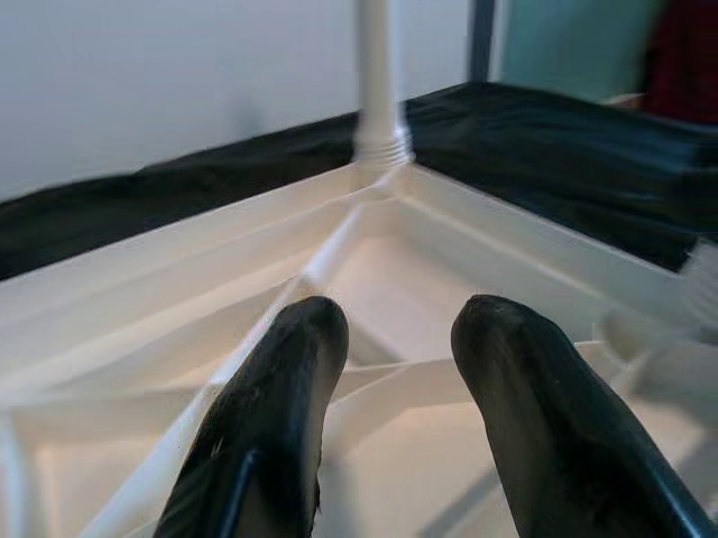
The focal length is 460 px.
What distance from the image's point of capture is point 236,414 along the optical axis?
0.063m

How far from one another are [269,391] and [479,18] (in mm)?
968

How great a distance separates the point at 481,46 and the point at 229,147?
563 mm

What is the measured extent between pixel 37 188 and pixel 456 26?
0.720 m

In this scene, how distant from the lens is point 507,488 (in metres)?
0.077

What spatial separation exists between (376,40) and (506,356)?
346 mm

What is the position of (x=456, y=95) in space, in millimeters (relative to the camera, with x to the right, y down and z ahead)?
(165, -305, 802)

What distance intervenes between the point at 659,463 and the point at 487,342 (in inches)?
1.28

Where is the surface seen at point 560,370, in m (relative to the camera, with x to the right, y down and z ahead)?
(0.029, 0.015, 0.067)

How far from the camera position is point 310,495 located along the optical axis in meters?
0.069

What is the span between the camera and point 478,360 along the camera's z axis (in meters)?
0.090

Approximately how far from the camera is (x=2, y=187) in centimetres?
48.0

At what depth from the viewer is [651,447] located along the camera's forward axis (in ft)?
0.194

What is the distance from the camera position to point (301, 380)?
0.226ft

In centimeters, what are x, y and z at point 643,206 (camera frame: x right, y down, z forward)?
(26.7, -5.9, 43.1)

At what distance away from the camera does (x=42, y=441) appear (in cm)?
23.8

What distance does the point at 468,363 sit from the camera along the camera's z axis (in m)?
0.096

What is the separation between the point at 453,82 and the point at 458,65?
3.2cm
